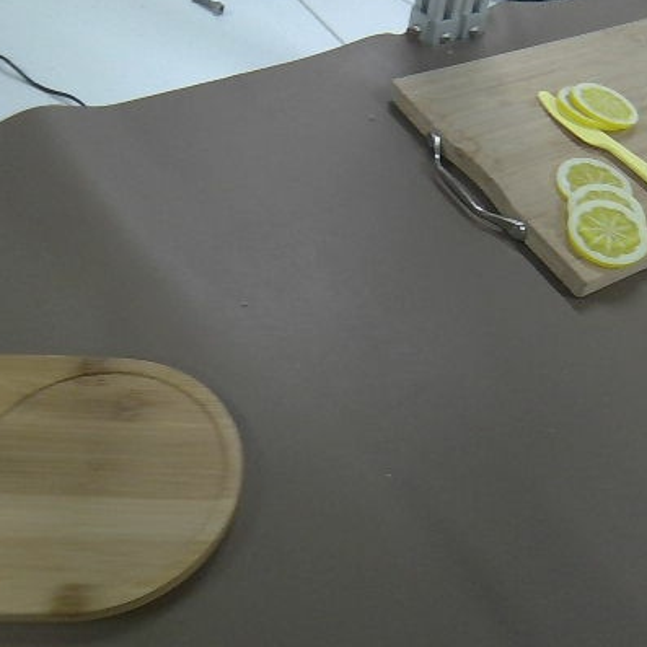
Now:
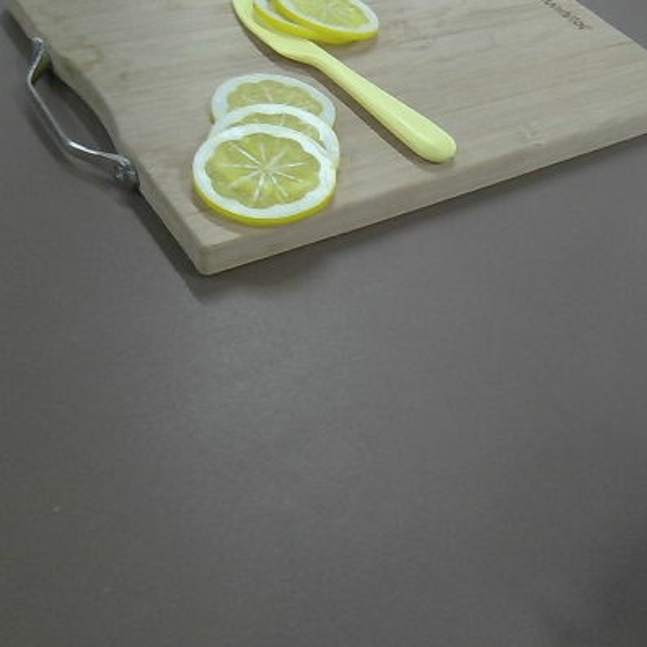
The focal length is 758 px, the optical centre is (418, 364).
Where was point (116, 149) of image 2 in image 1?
[502, 212]
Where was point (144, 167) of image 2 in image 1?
[534, 228]
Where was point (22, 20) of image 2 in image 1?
[411, 114]
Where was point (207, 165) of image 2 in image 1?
[577, 229]
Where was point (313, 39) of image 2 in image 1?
[601, 129]
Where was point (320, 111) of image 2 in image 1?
[622, 186]
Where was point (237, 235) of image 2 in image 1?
[600, 274]
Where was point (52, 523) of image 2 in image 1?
[553, 437]
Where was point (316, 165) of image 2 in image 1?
[636, 227]
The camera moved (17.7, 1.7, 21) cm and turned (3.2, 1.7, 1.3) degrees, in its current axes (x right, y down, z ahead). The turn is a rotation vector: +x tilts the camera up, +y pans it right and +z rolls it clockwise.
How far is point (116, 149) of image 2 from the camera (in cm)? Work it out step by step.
Match in image 1: (502, 212)
Lens distortion: small
With the camera's turn undone = (502, 212) rotated by (-3.2, -1.7, -1.3) degrees = (476, 254)
Shift in x = 476 - 116 = 360 px
Pixels from centre = 476 - 418 = 58 px
Depth = (focal length * move right - pixels from centre * move ahead) / shift = (758 * 17.7 - 58 * 21) / 360 = (13416.6 - 1218) / 360 = 12198.6 / 360 = 33.9 cm
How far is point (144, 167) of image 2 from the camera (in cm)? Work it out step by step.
Match in image 1: (534, 228)
Lens distortion: small
With the camera's turn undone = (534, 228) rotated by (-3.2, -1.7, -1.3) degrees = (508, 269)
Shift in x = 508 - 144 = 364 px
Pixels from centre = 508 - 418 = 90 px
Depth = (focal length * move right - pixels from centre * move ahead) / shift = (758 * 17.7 - 90 * 21) / 364 = (13416.6 - 1890) / 364 = 11526.6 / 364 = 31.7 cm
